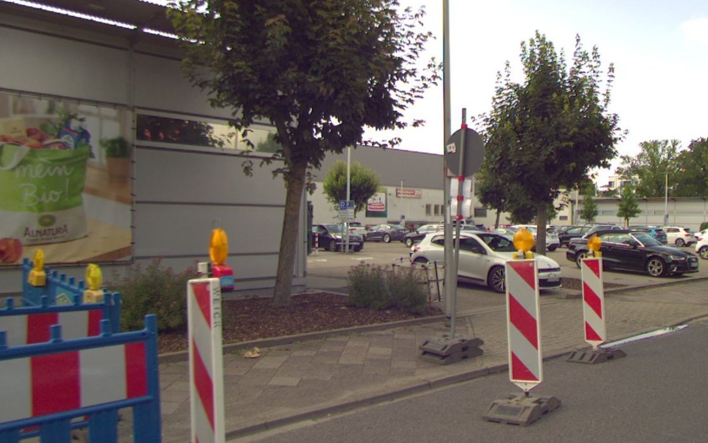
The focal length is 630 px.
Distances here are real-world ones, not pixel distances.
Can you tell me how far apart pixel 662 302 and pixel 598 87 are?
6879 millimetres

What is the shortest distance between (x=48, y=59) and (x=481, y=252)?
973 centimetres

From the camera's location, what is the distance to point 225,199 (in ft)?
43.7

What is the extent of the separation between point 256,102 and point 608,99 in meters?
10.6

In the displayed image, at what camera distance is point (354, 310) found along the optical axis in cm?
1047

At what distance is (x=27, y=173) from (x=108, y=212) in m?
1.43

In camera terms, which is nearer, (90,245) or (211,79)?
(211,79)

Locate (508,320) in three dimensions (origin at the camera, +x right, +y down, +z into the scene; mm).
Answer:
(2576, 1593, 10341)

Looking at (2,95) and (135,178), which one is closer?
(2,95)

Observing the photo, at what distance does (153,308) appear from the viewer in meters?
8.44

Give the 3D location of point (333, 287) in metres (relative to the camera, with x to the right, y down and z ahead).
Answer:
(-0.45, 1.48, 14.90)

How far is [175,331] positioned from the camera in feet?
28.2

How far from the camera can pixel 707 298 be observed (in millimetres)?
13657

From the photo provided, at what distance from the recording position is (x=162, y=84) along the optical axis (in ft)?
40.8

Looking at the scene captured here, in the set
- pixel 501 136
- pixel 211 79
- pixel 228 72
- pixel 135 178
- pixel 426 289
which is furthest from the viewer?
pixel 501 136

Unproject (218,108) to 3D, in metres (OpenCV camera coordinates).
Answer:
(-2.75, -2.22, 13.20)

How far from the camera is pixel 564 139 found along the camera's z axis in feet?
53.8

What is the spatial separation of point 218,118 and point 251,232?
7.79 ft

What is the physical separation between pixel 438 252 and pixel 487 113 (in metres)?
5.22

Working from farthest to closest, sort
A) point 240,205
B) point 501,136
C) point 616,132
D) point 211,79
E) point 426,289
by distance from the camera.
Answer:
point 501,136
point 616,132
point 240,205
point 426,289
point 211,79

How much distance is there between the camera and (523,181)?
57.2ft

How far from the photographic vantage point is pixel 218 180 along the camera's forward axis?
13.2 metres
